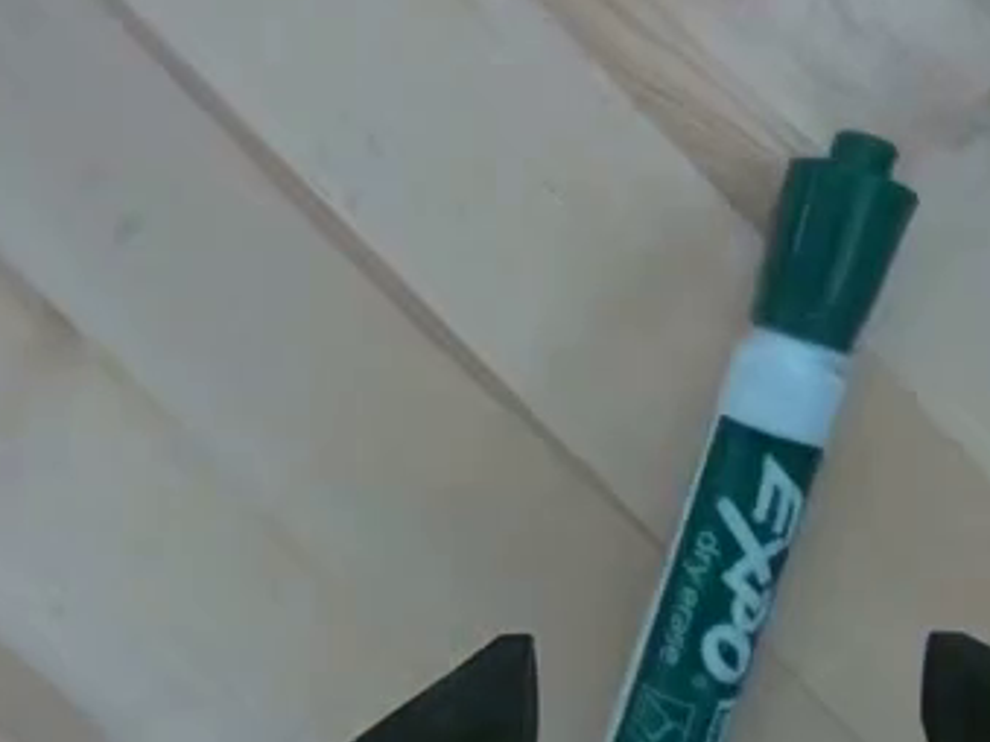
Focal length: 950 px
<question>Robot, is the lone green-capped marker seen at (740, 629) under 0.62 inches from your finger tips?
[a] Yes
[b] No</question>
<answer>b</answer>
